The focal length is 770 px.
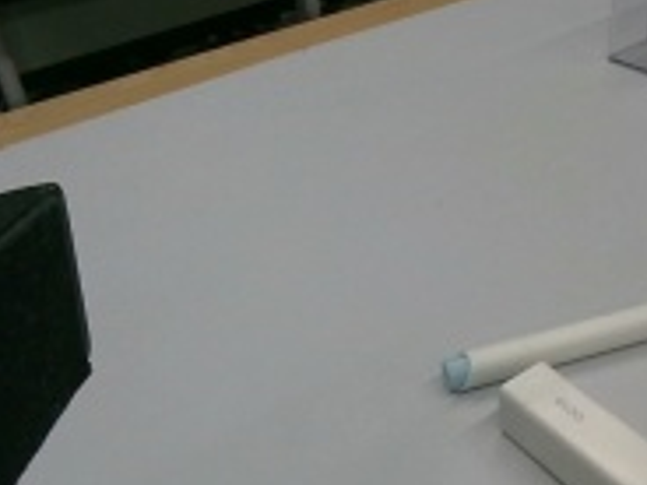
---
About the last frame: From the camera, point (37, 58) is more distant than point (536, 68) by one hundred thirty centimetres.
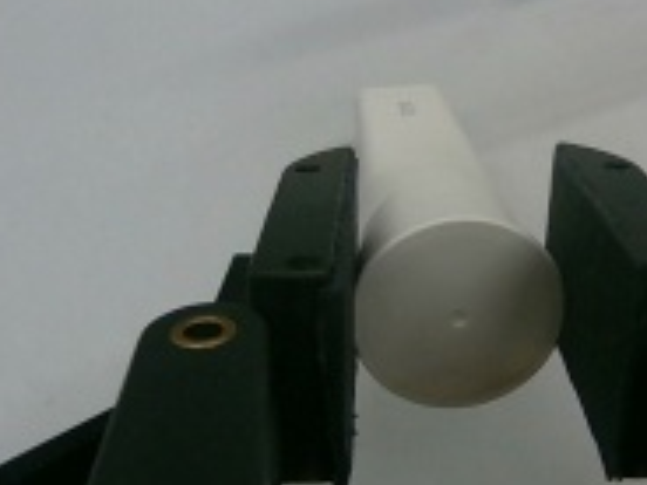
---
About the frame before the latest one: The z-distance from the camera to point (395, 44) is fifty-three centimetres.
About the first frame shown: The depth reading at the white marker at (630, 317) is twenty-six centimetres.
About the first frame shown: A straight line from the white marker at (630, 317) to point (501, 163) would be fourteen centimetres long.
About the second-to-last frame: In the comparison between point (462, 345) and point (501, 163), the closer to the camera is point (462, 345).
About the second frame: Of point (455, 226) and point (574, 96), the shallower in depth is point (455, 226).
